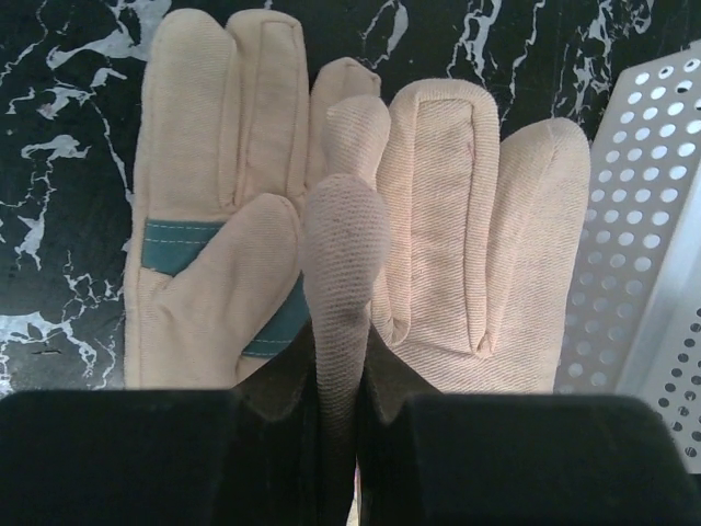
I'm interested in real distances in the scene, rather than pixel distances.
The direct distance between point 198,341 and point 328,372 works out to 123 mm.
As far as I can tell, point 287,37 is 193 mm from the camera.
Of point 328,372 and point 458,129, the one with the larger depth is point 458,129.
In the real scene, point 259,237 and point 268,282 are separated by 20 mm, point to point.
Point 458,129 lies at a distance from point 259,282 of about 106 mm.
Point 198,341 lies at roughly 193 mm from the camera.
